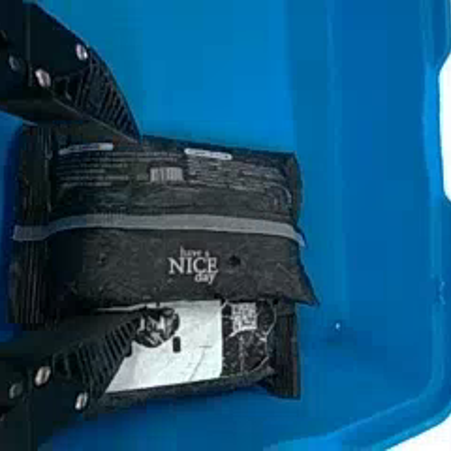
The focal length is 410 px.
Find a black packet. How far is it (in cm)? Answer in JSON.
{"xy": [158, 218], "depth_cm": 18.2}
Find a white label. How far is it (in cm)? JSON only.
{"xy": [177, 344], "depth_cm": 19.1}
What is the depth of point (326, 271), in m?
0.270
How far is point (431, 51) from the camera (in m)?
0.228
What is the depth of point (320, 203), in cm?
27.1
